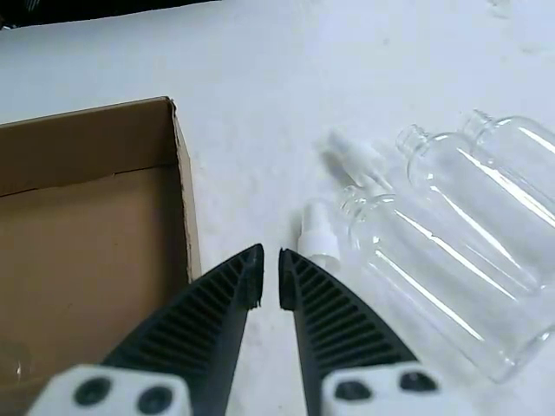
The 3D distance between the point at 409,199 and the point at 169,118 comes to 16.0 centimeters.
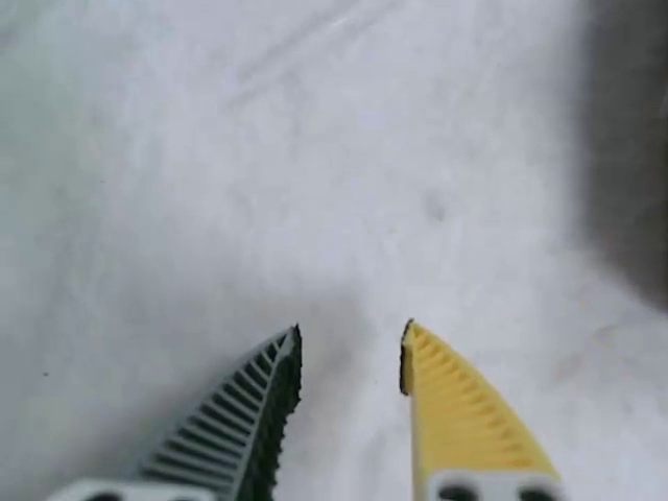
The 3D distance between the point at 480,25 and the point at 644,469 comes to 16.2 centimeters.
